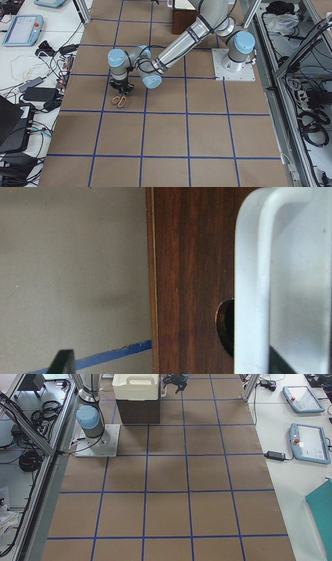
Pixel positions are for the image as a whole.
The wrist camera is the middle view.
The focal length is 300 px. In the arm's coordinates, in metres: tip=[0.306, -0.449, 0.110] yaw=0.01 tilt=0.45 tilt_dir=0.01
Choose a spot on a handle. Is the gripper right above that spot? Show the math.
Handle: pixel (267, 283)
Where the gripper would land: (98, 301)
Error right in the image ≈ 0.019 m
Error up in the image ≈ 0.047 m
Image right, in the arm's axes = (cos(yaw), sin(yaw)) = (cos(0.01), sin(0.01)) = (1.000, 0.010)
Image up, in the arm's axes = (-sin(yaw), cos(yaw)) = (-0.010, 1.000)
Move = error right * image right + error up * image up = 0.019 * (1.000, 0.010) + 0.047 * (-0.010, 1.000) = (0.019, 0.047) m
Target = tip + move = (0.306, -0.449) + (0.019, 0.047) = (0.325, -0.402) m
Distance to move = sqrt(0.019^2 + 0.047^2) = 0.051 m
Lined up (within 0.02 m)? 0.051 >= 0.02, so no
